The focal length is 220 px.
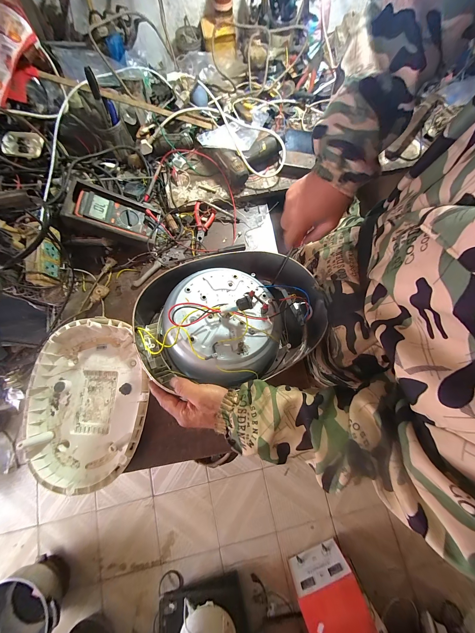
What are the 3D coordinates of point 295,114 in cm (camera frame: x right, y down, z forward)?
(18.1, -62.9, 68.7)

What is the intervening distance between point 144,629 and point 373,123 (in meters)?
1.704

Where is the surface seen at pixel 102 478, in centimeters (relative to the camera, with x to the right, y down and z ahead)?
(-26.7, 32.0, 43.7)

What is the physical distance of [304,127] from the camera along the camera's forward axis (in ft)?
2.272

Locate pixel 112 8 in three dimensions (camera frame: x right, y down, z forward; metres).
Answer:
(-0.352, -0.868, 0.623)

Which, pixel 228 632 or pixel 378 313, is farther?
pixel 228 632

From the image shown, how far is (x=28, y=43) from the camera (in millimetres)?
480

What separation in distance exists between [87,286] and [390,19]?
27.65 inches

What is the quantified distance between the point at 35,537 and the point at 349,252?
1.751 m

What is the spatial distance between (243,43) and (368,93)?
83.0 centimetres

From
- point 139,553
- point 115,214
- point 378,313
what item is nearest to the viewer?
point 378,313

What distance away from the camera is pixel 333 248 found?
0.402 m

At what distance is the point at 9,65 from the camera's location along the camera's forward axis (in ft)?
1.583

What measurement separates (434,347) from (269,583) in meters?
1.335

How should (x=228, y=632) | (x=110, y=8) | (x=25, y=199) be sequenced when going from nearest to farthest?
(x=25, y=199) < (x=110, y=8) < (x=228, y=632)

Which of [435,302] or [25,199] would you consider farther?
[25,199]

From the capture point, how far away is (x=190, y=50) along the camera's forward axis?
67.5 centimetres

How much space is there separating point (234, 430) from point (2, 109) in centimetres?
83.2

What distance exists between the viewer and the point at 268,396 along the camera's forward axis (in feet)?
0.979

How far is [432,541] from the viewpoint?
200 mm

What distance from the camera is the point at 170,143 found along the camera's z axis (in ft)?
2.052

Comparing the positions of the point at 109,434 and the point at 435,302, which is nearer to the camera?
the point at 435,302

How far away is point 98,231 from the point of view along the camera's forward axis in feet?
1.800
